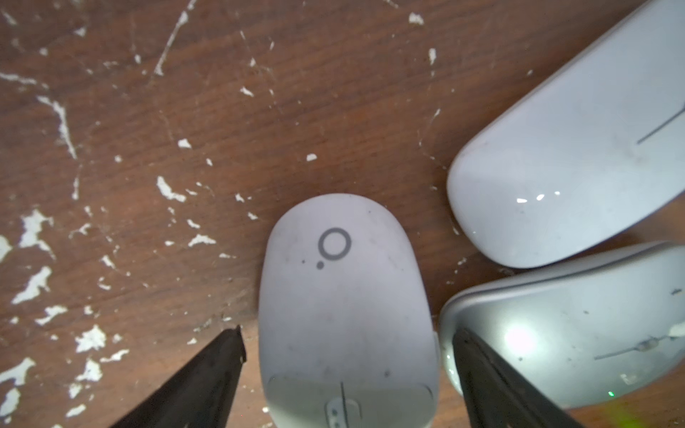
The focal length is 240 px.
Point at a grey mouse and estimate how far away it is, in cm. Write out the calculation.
Pixel: (571, 326)
Edges: (554, 265), (588, 404)
Span in the image = √((588 - 554)² + (404 - 265)²) = 143 px
Physical span ≈ 5.8 cm
Depth = focal length × physical span / span in the image = 240 × 5.8 / 143 = 9.7 cm
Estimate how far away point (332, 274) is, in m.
0.078
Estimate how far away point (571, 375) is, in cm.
9.9
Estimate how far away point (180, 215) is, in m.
0.096
